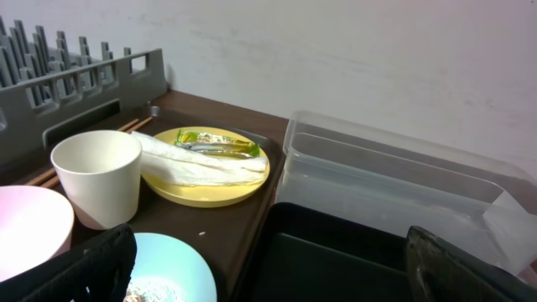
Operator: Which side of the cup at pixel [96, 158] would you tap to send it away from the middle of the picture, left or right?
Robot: right
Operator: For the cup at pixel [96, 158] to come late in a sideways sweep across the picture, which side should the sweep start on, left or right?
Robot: right
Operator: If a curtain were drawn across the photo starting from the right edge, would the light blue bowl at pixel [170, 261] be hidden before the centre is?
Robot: no
